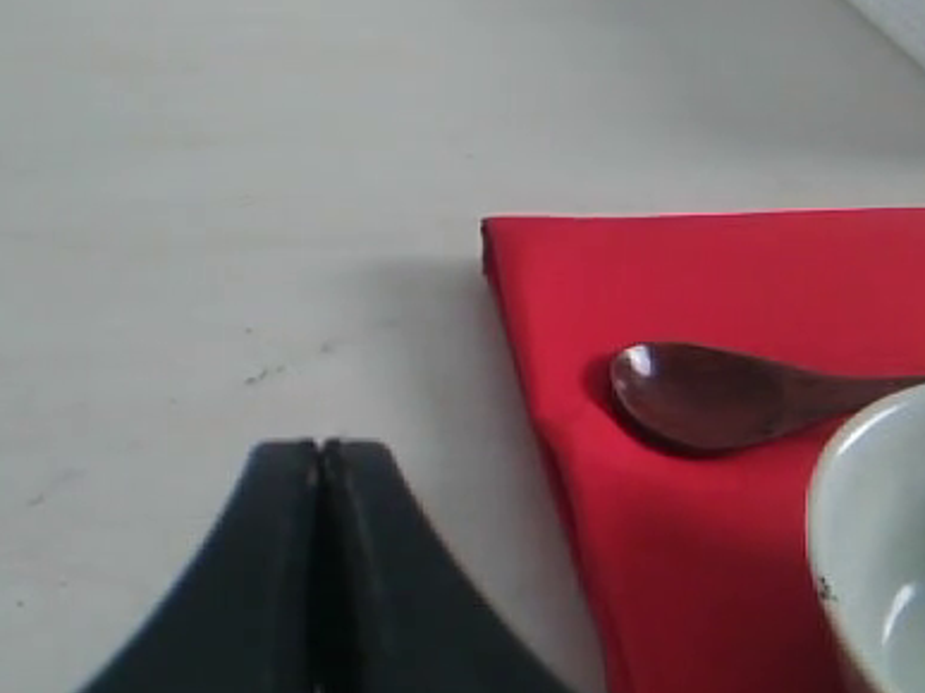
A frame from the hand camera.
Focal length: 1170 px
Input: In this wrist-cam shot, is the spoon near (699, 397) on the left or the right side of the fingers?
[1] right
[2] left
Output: [1] right
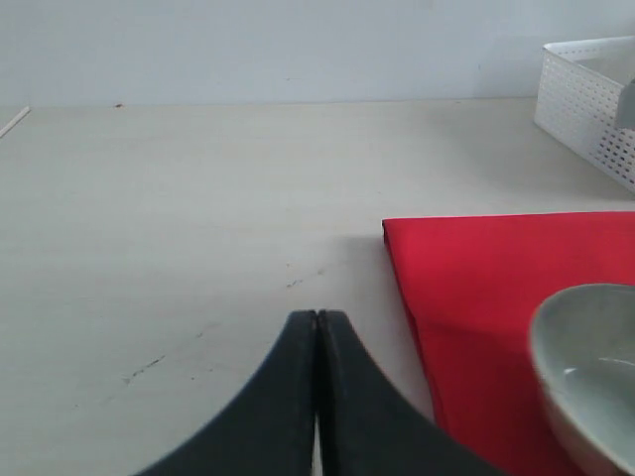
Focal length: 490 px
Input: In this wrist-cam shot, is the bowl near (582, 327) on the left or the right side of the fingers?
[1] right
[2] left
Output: [1] right
